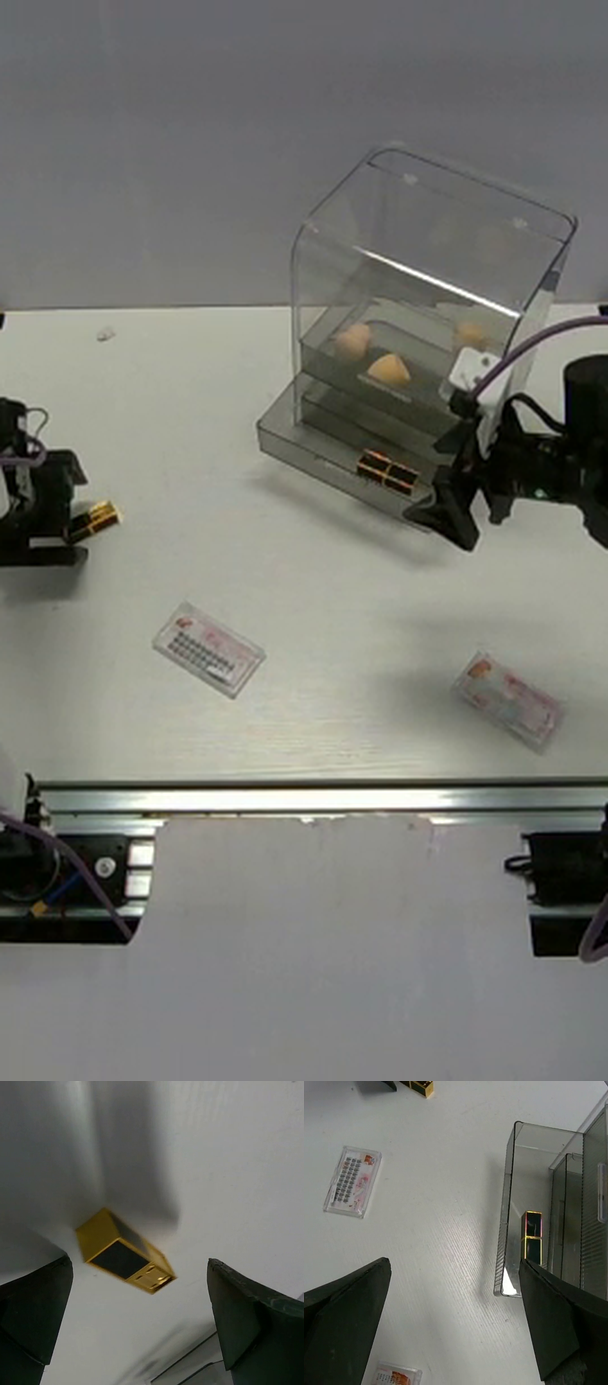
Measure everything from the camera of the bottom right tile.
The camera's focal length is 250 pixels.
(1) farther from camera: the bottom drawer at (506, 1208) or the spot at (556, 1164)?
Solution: spot at (556, 1164)
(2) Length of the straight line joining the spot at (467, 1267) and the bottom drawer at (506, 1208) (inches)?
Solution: 4.6
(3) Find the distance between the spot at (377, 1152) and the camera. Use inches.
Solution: 17.0
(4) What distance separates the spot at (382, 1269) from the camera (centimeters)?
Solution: 13.8
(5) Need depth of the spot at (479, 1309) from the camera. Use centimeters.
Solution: 36.8
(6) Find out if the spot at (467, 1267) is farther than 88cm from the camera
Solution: No.
